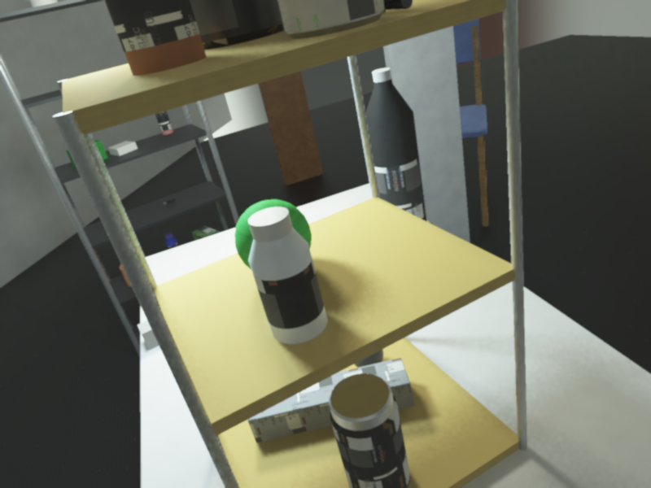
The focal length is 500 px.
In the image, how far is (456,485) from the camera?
487 mm

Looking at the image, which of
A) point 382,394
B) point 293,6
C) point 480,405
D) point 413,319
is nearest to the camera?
point 293,6

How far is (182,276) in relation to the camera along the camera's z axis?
1.713 feet

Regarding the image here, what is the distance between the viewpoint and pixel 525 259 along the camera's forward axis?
200.7 cm

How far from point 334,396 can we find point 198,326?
13.7cm

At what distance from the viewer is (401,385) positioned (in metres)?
0.560

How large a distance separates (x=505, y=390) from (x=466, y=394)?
49 millimetres

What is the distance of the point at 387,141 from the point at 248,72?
0.602 m

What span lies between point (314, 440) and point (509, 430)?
21.1 centimetres

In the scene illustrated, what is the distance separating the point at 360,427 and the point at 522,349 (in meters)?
0.162

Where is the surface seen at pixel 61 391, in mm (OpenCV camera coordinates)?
(-994, 556, 1870)

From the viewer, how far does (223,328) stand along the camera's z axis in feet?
1.386

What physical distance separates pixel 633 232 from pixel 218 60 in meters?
2.164

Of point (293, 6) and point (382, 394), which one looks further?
point (382, 394)

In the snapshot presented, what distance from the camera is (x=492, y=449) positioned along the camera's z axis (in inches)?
19.99

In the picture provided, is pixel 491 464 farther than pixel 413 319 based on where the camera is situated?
Yes

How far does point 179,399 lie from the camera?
68.6 cm

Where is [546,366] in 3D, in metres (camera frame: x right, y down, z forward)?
(0.269, 0.149, 0.604)

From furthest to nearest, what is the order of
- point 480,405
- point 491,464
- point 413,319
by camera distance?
point 480,405 → point 491,464 → point 413,319

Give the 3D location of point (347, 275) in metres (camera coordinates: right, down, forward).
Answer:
(0.020, 0.029, 0.457)

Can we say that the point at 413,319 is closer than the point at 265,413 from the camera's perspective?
Yes

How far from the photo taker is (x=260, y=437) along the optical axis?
57.3 centimetres

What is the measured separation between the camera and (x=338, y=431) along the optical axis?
44.1 cm
